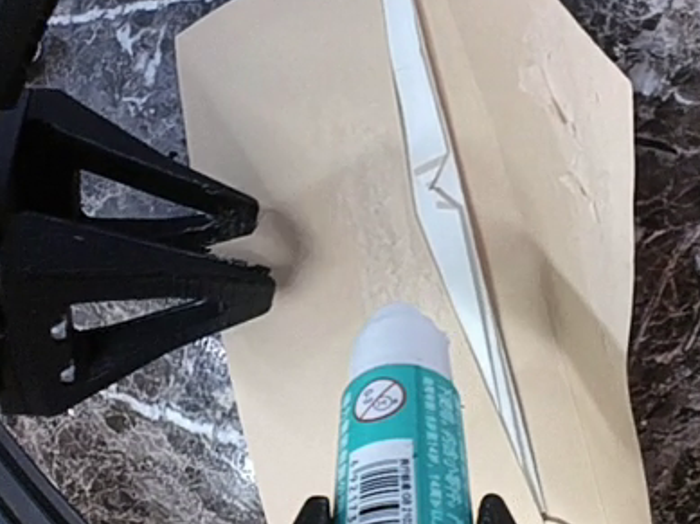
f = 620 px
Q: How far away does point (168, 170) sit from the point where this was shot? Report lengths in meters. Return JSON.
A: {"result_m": 0.179}
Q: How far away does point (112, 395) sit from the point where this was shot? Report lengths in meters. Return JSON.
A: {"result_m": 0.241}
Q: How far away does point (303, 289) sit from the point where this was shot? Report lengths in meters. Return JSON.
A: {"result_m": 0.199}
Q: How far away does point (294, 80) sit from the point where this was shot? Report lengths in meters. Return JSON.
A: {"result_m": 0.208}
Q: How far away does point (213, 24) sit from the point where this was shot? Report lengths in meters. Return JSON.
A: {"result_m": 0.231}
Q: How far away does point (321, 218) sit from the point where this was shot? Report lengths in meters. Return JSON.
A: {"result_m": 0.197}
